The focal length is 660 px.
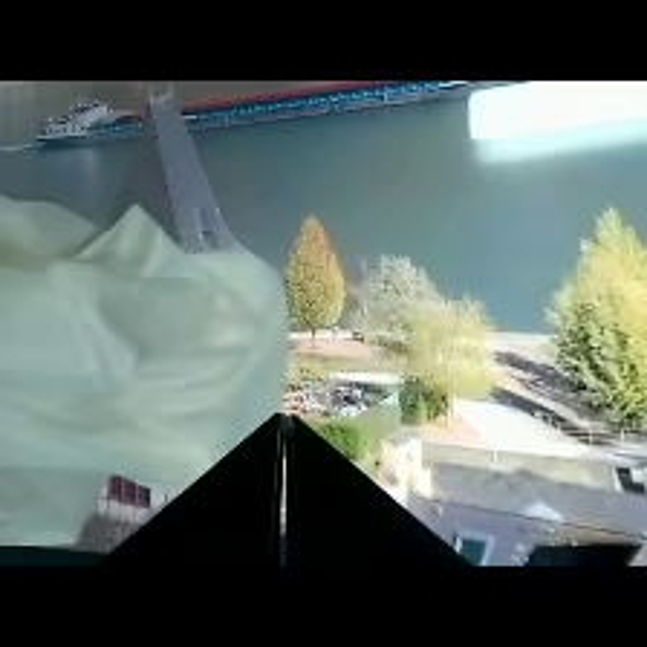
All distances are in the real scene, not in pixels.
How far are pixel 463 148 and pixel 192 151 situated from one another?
0.609 feet

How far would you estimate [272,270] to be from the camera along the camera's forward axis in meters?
0.427

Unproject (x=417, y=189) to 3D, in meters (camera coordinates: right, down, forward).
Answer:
(0.081, -0.101, 0.391)

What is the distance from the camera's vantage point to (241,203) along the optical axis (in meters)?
0.441

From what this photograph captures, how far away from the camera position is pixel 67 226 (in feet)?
1.630

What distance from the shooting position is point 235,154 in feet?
1.462

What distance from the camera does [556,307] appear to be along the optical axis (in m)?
0.353

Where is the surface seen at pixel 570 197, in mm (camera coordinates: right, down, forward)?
(154, -86, 354)

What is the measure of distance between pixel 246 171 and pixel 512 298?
19.2 cm

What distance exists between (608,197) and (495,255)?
62 millimetres

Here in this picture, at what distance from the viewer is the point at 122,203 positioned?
18.91 inches

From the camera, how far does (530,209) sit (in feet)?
1.188

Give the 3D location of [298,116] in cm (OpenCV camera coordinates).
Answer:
(1.2, -15.6, 42.6)

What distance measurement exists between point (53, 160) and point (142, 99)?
9.0cm

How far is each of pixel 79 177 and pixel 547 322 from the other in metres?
0.349

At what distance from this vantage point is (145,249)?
0.464m

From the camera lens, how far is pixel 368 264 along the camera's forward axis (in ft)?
1.311

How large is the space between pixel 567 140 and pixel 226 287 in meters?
0.217
